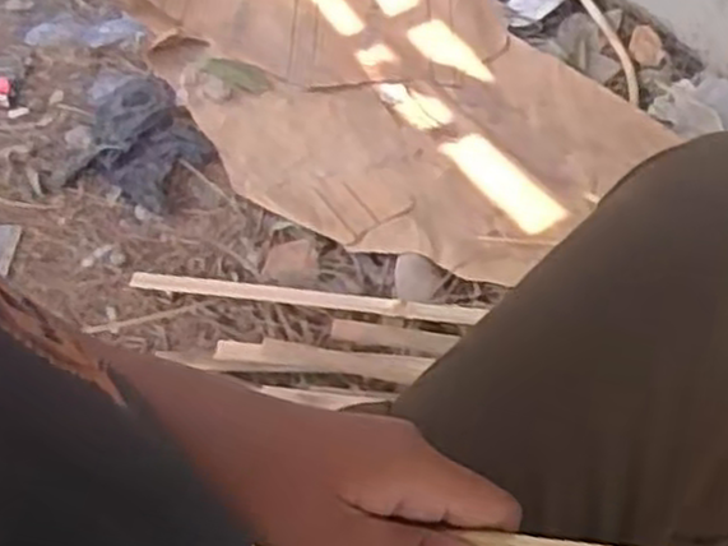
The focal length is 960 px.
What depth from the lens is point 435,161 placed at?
1.28 meters

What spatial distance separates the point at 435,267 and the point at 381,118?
308 millimetres

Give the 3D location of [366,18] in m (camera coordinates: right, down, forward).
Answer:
(0.004, -0.406, 1.530)

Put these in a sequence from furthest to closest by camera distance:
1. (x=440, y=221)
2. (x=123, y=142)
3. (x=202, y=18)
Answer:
(x=202, y=18)
(x=123, y=142)
(x=440, y=221)

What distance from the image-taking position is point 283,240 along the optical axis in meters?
1.20

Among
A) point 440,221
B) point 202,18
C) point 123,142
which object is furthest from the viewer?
point 202,18

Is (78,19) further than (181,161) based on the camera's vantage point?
Yes

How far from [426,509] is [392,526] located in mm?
15

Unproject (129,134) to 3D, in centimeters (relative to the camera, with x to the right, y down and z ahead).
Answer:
(-32.7, -19.3, 135.1)

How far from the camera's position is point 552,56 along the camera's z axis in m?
1.43

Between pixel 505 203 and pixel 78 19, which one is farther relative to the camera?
pixel 78 19

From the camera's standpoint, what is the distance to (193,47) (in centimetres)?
148.0

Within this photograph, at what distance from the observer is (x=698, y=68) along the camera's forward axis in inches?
53.16

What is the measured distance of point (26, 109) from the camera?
1395 millimetres

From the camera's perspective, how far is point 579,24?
1465 mm

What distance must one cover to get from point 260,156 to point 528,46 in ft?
1.46

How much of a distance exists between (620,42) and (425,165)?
1.278 feet

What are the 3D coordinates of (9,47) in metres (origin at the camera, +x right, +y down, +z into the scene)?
(-0.547, -0.348, 1.503)

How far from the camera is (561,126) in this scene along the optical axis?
1.32 metres

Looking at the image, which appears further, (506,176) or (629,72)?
(629,72)

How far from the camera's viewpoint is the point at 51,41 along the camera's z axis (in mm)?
1520

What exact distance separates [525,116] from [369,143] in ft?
0.75

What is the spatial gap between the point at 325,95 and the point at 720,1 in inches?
22.18
